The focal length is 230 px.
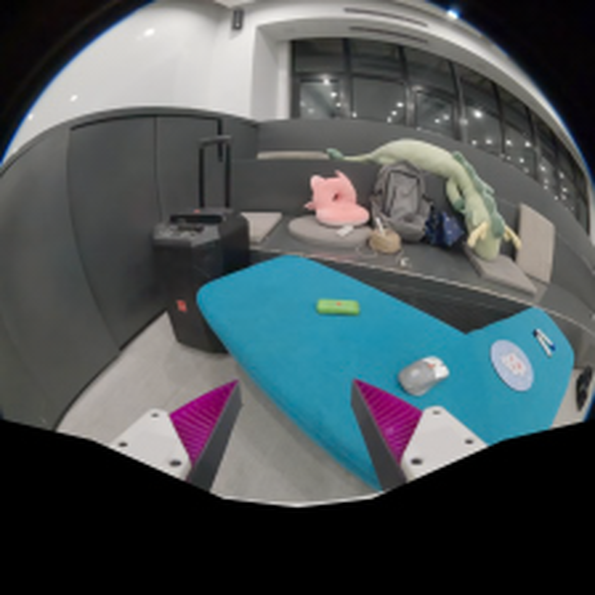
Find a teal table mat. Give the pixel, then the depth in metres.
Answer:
(320, 346), 0.508 metres

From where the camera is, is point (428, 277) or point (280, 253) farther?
point (280, 253)

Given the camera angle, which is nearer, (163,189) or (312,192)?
(163,189)

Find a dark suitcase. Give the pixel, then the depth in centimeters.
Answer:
(192,256), 70.5 centimeters

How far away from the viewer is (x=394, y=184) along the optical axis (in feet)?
3.413

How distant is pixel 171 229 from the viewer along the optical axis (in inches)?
29.10

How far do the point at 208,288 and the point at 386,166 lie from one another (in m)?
1.048

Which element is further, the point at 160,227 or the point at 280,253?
the point at 280,253

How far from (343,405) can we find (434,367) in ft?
0.664

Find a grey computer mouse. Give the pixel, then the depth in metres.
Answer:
(426,375), 0.385 metres

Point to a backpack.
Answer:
(405,197)

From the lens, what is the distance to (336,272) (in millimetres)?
821

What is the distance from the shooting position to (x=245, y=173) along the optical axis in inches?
54.26

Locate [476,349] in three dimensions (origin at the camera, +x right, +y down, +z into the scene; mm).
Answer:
(481, 142, 472)

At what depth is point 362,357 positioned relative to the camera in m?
0.479

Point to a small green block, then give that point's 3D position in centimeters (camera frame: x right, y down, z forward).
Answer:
(336, 306), at (10.0, 2.7, 60.5)

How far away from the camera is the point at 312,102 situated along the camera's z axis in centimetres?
214.3

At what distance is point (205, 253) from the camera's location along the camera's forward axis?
0.721 metres

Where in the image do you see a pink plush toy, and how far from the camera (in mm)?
(336, 197), 1236 mm

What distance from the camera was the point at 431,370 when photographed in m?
0.392

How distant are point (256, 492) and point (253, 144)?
2.274m

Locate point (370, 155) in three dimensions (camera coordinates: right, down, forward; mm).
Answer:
(547, -1063, 1453)

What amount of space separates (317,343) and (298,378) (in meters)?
0.105
